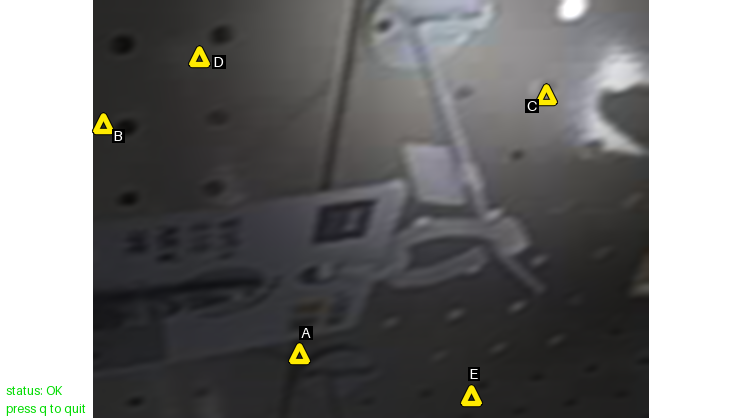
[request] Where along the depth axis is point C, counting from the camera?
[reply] 326 mm
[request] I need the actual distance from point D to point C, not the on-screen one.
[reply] 122 mm
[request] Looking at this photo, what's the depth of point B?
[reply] 270 mm
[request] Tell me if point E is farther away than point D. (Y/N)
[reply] Y
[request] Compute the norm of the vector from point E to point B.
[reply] 251 mm
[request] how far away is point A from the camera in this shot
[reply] 385 mm
